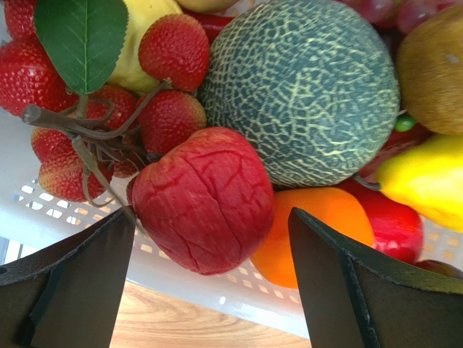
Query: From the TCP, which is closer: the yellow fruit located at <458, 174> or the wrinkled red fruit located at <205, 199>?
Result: The wrinkled red fruit.
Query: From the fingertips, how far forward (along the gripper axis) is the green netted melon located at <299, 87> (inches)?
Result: 1.8 inches.
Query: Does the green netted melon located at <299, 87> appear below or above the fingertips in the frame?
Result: Above.
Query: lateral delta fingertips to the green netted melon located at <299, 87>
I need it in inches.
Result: Right: 1.6 inches.
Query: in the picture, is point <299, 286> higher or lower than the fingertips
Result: Lower.
